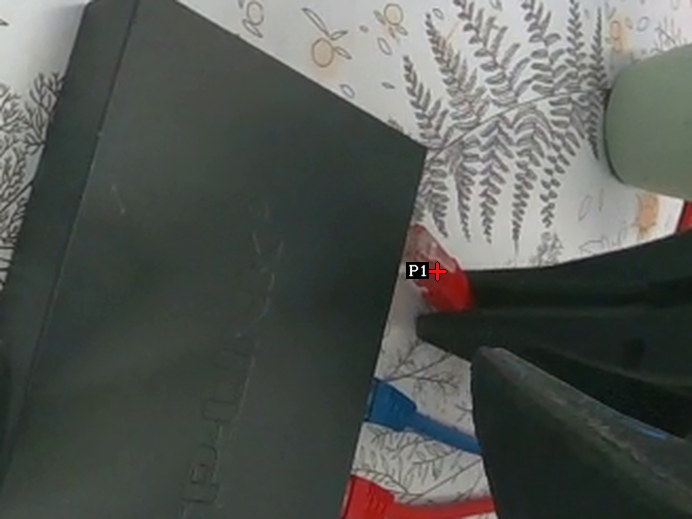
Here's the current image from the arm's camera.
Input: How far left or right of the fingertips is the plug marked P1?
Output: Something like 59 mm right.
